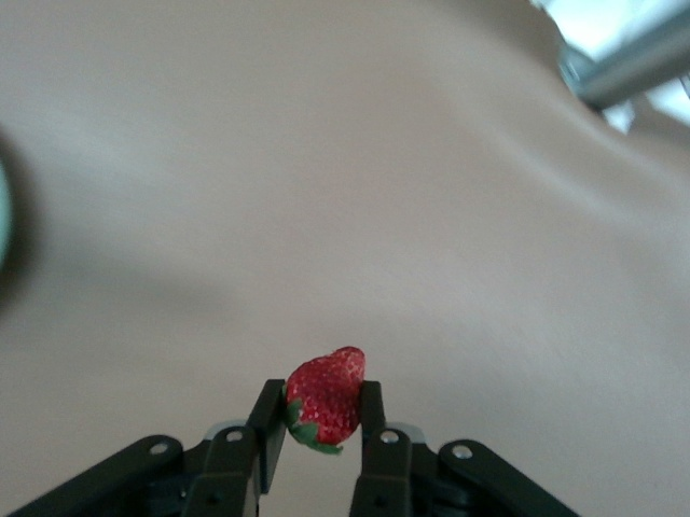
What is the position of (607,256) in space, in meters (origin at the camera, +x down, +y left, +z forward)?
(-0.006, -0.229, 0.367)

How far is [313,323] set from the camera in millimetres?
328

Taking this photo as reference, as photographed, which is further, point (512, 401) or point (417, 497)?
point (512, 401)

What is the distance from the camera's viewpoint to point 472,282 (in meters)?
0.35

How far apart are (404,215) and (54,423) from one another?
0.30m

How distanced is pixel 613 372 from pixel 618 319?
0.05 meters

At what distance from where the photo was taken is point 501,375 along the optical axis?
1.162 feet

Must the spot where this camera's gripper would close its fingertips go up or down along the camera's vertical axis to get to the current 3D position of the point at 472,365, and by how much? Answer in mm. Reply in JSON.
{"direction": "down", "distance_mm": 24}

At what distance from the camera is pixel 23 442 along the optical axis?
0.30m

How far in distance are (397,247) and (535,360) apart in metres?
0.16

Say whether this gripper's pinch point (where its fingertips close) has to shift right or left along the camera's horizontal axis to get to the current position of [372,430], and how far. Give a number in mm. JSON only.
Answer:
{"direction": "right", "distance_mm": 17}

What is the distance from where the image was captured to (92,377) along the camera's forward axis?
30.5cm

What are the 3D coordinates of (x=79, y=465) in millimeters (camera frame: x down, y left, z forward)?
(149, 198, 304)

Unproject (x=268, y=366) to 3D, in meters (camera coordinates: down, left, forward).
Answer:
(0.080, 0.062, 0.324)

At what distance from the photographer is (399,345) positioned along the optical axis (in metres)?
0.34

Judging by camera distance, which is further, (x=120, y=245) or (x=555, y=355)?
(x=555, y=355)

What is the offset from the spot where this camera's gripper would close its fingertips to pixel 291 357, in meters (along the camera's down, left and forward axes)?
(0.011, 0.034, 0.162)

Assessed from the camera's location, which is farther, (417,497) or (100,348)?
(100,348)

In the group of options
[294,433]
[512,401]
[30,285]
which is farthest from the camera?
[512,401]

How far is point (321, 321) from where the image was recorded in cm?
32.9

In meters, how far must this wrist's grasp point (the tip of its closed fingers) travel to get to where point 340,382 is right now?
0.03

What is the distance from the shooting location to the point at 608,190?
0.35 m

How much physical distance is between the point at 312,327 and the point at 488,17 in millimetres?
294

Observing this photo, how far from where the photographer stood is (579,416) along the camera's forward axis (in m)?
0.37

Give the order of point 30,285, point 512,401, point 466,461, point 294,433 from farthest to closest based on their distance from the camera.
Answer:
1. point 512,401
2. point 30,285
3. point 294,433
4. point 466,461

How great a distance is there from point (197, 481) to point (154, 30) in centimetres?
32.9

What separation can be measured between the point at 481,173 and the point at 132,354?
1.014 ft
